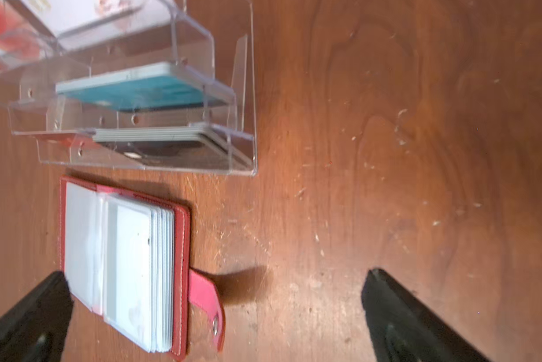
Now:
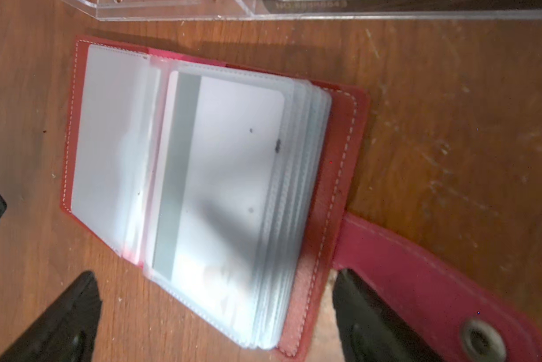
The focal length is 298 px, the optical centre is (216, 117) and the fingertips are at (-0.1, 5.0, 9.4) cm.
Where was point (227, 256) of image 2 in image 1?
[138, 302]
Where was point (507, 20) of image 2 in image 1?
[231, 174]
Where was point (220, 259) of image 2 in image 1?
[135, 304]
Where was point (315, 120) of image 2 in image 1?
[164, 226]
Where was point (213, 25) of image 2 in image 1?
[127, 171]
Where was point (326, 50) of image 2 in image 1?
[173, 186]
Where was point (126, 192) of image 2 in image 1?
[91, 270]
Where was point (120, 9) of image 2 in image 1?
[81, 160]
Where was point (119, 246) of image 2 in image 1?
[90, 305]
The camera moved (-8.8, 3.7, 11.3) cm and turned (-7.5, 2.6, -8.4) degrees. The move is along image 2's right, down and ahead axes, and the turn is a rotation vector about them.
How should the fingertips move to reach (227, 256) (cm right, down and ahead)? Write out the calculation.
Same point in image 1: (138, 302)
Lens distortion: small
With the camera's turn undone = (138, 302) rotated by (7.5, -2.6, 8.4) degrees = (107, 241)
Shift in x = 107 - 227 = -120 px
Pixels from centre = 107 - 216 = -109 px
Depth = (focal length × move right - pixels from centre × move ahead) / shift = (298 × (-8.8) - (-109) × 11.3) / (-120) = (-2622.4 - (-1231.7)) / (-120) = -1390.7 / (-120) = 11.6 cm
Right of the camera ≈ 0.5 cm
Down from the camera ≈ 5.1 cm
From the fingertips = (right, down, depth) - fingertips = (0.5, 5.1, 11.6) - (-0.1, 5.0, 9.4) = (0.6, 0.1, 2.2) cm
Between the fingers? no
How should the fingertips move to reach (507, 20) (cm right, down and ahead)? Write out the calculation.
Same point in image 1: (231, 174)
Lens distortion: small
With the camera's turn undone = (231, 174) rotated by (7.5, -2.6, 8.4) degrees = (212, 135)
Shift in x = 212 - 507 = -295 px
Pixels from centre = 212 - 216 = -4 px
Depth = (focal length × move right - pixels from centre × move ahead) / shift = (298 × (-8.8) - (-4) × 11.3) / (-295) = (-2622.4 - (-45.2)) / (-295) = -2577.2 / (-295) = 8.7 cm
Right of the camera ≈ 8.6 cm
Down from the camera ≈ -2.7 cm
From the fingertips = (right, down, depth) - fingertips = (8.6, -2.7, 8.7) - (-0.1, 5.0, 9.4) = (8.7, -7.7, -0.7) cm
Between the fingers? no
